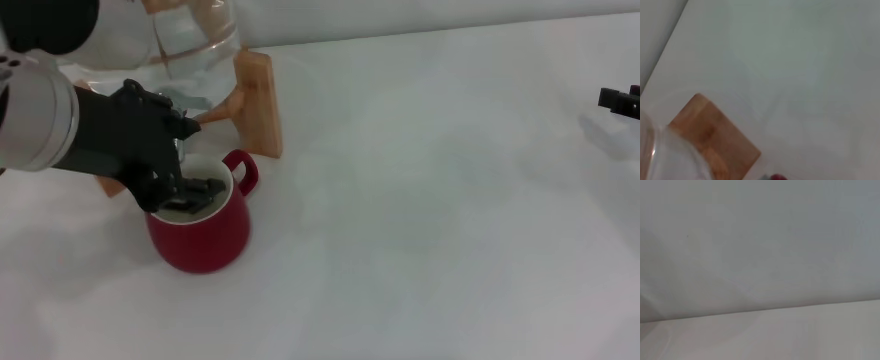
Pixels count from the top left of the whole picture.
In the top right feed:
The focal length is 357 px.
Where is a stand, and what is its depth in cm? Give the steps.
Location: (716, 142)
Opposite edges: (702, 154), (732, 124)
Apparent span = sqrt((732 - 702)^2 + (154 - 124)^2) = 42 px
True span ≈ 3.6 cm
Distance from the camera = focal length * true span / apparent span = 357 * 3.6 / 42 = 30.6 cm
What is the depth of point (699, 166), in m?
0.26
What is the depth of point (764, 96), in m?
0.41
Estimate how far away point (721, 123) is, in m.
0.29
